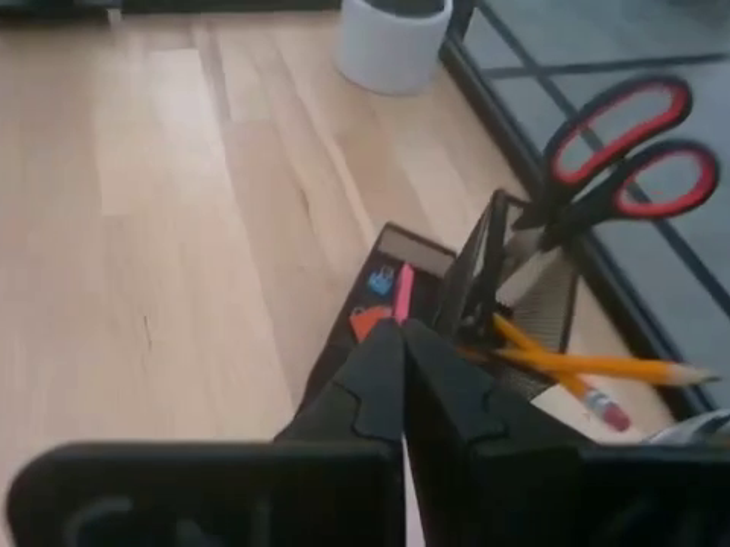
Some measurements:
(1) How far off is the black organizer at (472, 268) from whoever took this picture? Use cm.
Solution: 24.4 cm
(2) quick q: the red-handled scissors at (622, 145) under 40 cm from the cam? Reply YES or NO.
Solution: YES
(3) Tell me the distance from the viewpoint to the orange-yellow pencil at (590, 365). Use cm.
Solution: 18.8 cm
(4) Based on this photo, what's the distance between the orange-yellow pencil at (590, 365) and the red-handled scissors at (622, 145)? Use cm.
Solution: 11.6 cm
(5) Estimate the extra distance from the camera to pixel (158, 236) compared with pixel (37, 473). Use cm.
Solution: 29.4 cm
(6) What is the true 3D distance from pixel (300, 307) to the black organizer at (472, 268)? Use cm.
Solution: 12.5 cm
